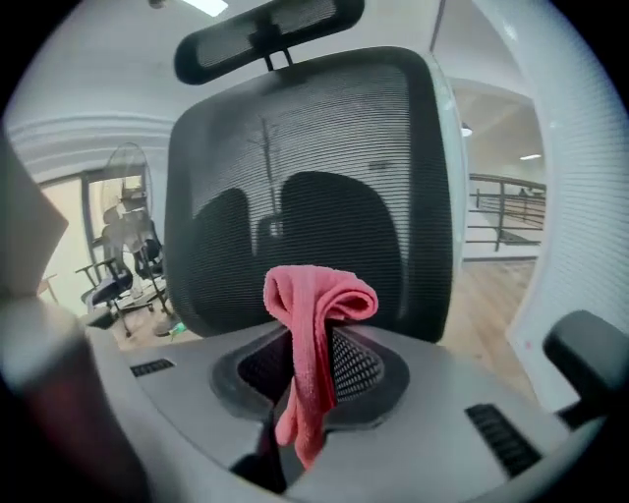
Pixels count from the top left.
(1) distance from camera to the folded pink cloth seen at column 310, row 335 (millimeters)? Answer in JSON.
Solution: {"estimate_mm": 87}
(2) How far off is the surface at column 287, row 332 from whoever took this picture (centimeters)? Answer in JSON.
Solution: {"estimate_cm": 9.0}
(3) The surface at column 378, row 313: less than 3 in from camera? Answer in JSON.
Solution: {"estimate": false}
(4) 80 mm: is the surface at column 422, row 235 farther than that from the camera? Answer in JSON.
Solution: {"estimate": true}
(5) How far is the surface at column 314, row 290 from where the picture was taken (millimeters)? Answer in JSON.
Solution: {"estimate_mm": 96}
